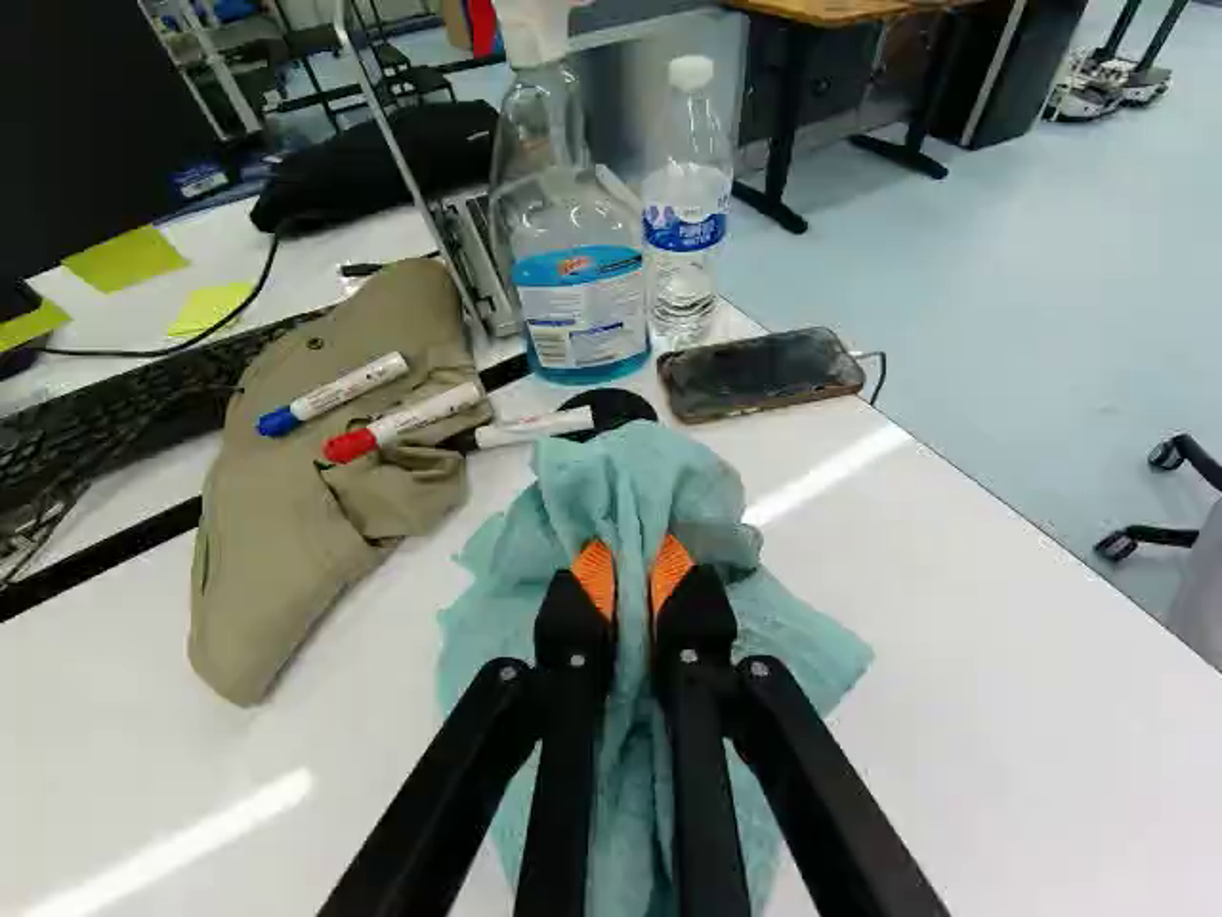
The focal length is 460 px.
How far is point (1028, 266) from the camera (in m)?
1.784
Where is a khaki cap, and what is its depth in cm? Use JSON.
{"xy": [287, 554], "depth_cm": 29.2}
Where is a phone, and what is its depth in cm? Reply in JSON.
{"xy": [760, 375], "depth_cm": 37.9}
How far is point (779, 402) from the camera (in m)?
0.367
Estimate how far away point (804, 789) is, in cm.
9.6
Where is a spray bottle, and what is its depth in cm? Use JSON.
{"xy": [579, 287], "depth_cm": 32.5}
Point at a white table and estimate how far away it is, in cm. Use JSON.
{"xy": [993, 765], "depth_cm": 22.2}
